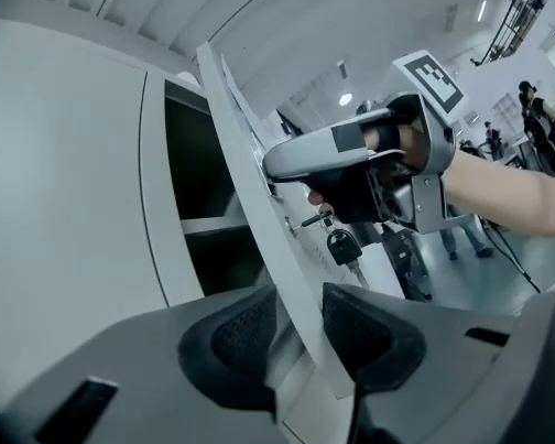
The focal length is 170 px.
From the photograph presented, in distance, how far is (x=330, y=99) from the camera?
4390mm

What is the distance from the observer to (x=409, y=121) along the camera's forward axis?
3.66 inches

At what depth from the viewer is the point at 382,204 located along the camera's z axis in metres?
0.133

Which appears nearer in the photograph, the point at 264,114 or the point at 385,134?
the point at 385,134

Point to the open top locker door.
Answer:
(262, 245)

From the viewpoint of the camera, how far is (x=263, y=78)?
3.666 ft

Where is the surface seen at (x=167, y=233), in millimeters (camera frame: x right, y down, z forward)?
(-99, 12, 141)

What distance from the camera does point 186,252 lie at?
0.151 meters

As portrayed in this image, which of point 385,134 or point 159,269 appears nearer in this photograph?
point 385,134

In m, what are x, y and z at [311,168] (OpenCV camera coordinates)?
(0.023, -0.038, 0.111)

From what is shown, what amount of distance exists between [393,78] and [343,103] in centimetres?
645.1

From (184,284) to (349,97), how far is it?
259.59 inches

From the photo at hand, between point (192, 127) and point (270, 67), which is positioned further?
point (270, 67)

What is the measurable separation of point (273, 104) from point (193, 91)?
1298 mm

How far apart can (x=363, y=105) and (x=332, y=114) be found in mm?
6502

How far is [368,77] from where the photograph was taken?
373.9cm

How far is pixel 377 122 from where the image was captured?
0.098m

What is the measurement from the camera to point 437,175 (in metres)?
0.091
